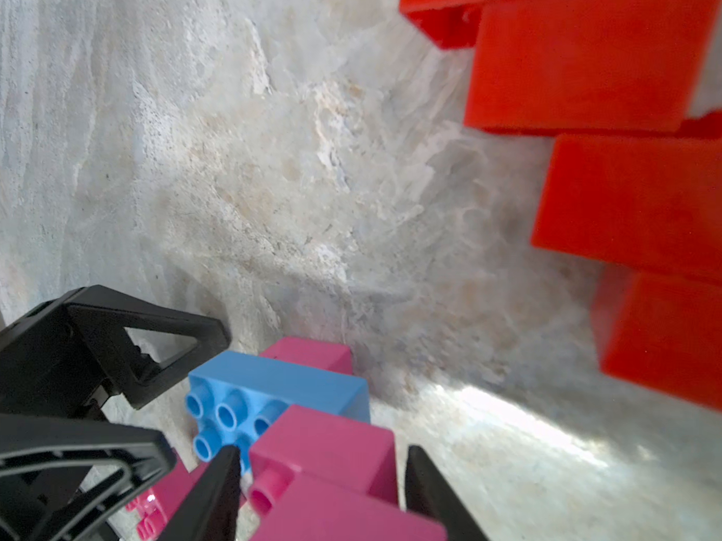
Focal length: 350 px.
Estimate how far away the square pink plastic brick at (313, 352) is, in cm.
14.3
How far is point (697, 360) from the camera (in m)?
0.057
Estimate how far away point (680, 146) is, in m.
0.052
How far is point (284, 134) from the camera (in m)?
0.129
